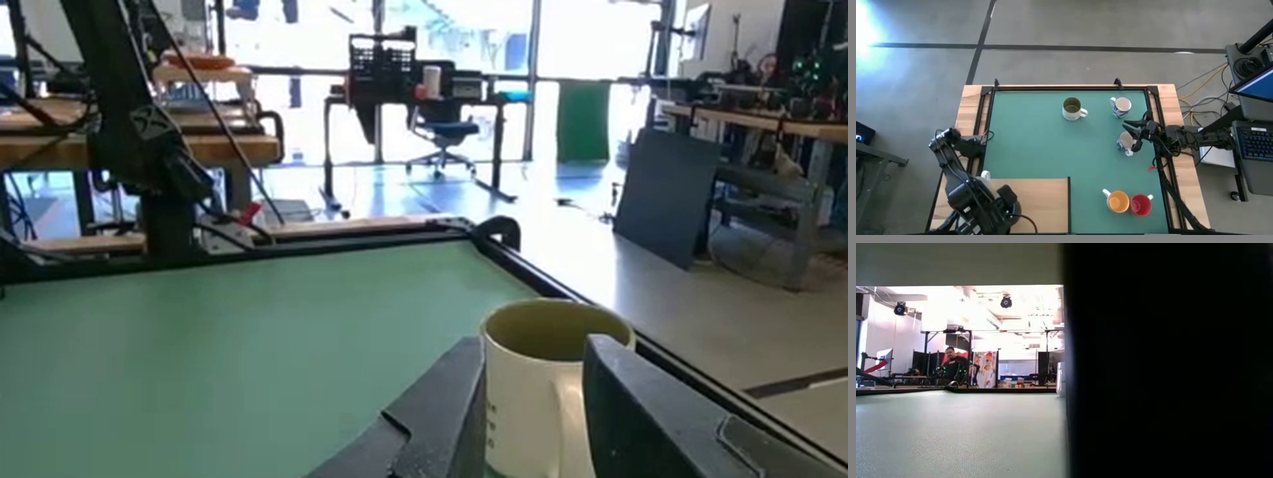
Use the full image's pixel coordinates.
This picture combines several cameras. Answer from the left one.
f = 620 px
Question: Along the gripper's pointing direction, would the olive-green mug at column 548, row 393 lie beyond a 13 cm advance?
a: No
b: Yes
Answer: b

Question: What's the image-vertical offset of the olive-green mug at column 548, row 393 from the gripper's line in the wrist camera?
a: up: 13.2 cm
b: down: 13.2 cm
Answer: b

